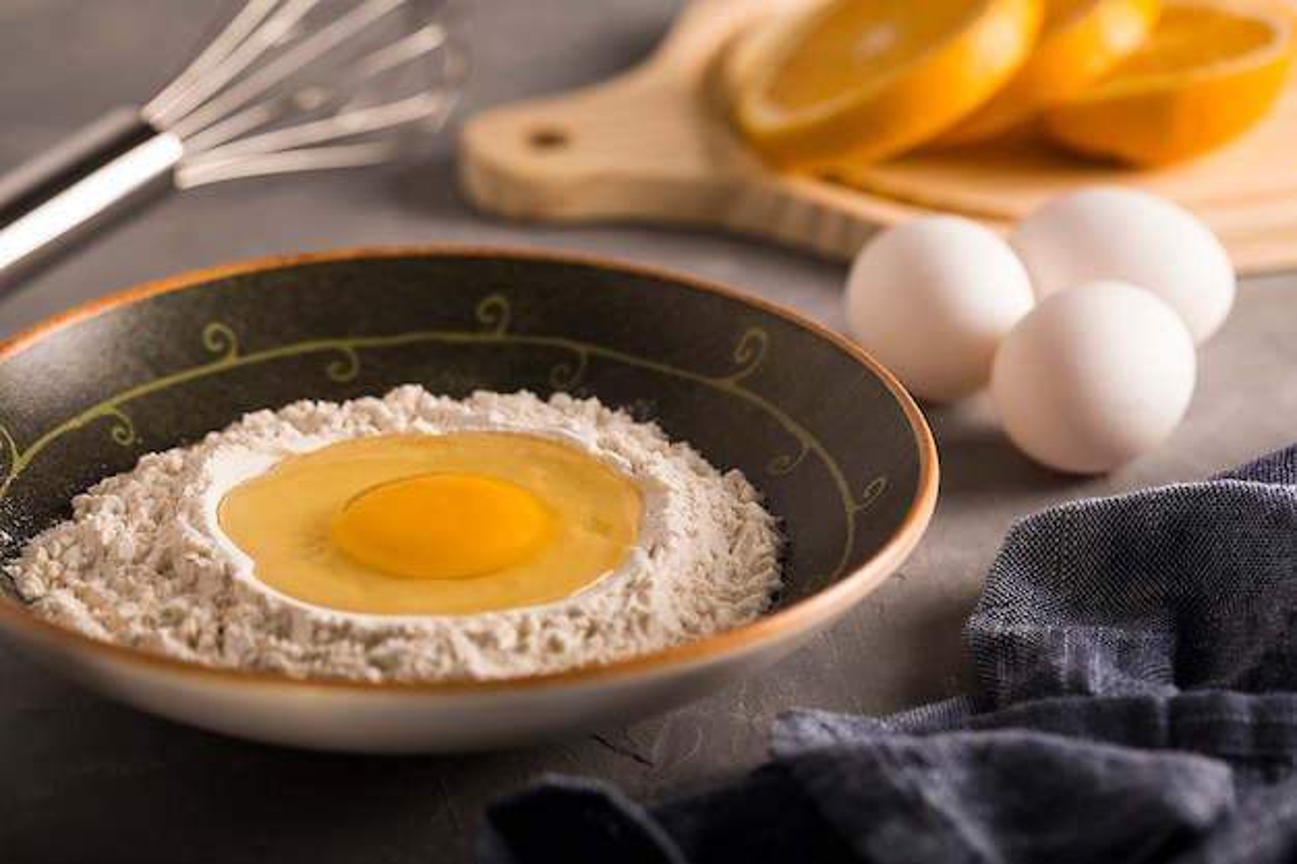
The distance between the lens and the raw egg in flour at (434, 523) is 53.2 cm.
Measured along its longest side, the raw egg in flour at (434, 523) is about 8.4 cm.
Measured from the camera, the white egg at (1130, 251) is 64.8 cm away.
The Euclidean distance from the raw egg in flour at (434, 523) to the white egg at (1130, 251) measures 20.8 cm.
